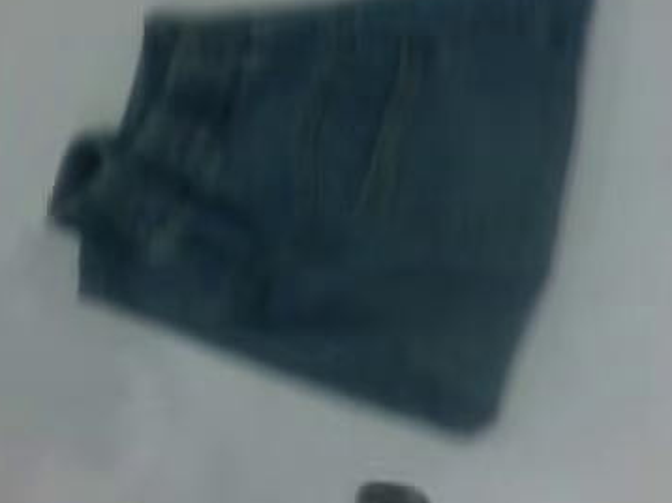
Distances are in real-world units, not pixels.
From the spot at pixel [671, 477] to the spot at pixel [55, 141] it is 40.4 cm.
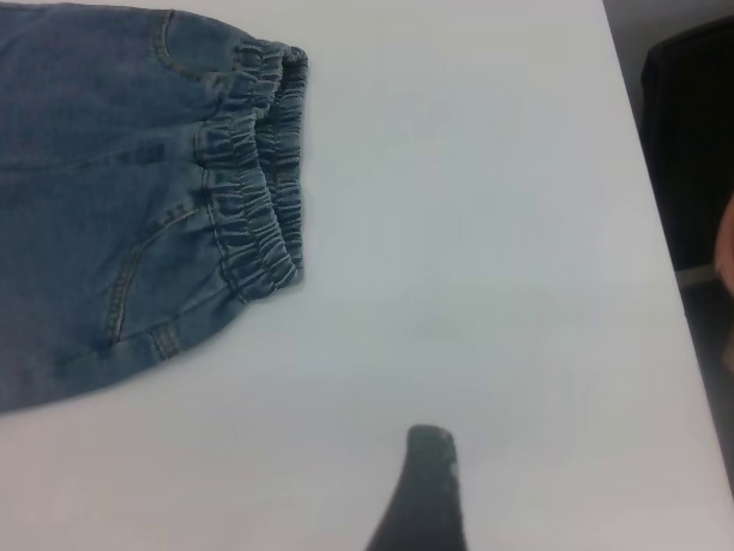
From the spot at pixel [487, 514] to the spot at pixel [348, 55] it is 37.6 cm.
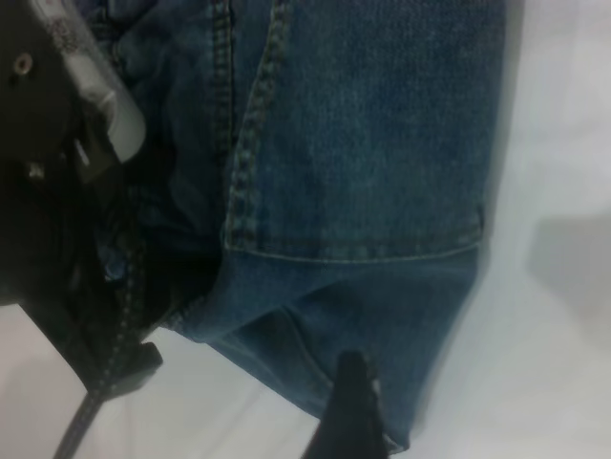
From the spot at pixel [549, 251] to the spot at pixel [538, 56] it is 7.1 cm.
